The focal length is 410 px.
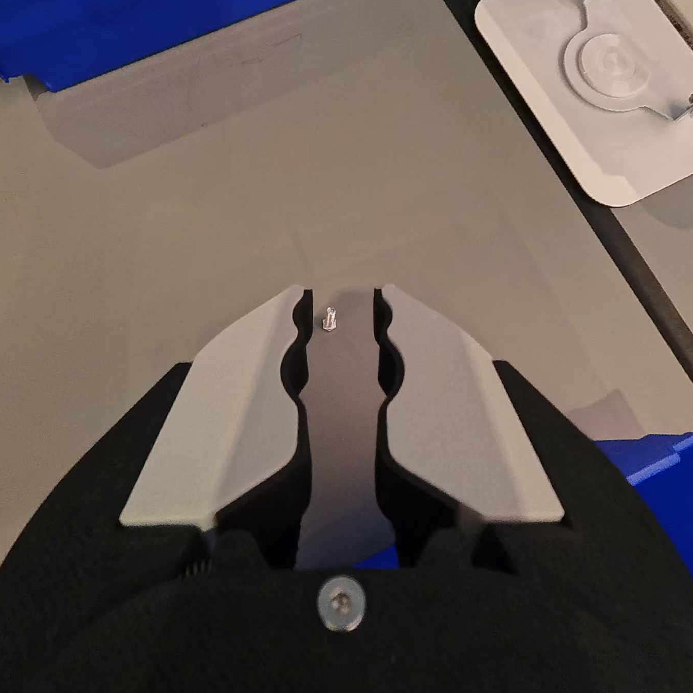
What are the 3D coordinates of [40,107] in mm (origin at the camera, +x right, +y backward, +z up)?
(-242, -315, 192)

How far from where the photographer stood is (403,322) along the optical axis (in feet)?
0.359

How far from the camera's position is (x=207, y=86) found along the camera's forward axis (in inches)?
12.80

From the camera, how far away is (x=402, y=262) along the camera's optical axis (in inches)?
12.31

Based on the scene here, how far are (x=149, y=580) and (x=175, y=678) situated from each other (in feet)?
0.049

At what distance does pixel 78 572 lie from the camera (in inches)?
2.37

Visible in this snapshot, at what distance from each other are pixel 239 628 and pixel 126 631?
0.013 meters

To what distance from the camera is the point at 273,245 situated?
30.9 cm

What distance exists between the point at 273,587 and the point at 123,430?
0.146 feet

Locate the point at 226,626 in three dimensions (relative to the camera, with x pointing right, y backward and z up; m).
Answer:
(-0.014, -0.051, -0.032)

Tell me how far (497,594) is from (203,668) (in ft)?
0.114

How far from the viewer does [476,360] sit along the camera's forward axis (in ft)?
0.317

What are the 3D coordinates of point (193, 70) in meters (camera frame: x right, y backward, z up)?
(-0.126, -0.326, 0.232)

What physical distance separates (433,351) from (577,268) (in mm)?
280

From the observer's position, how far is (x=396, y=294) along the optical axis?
0.122 m

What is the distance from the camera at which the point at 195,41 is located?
0.330 metres

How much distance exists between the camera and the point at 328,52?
33.5 centimetres
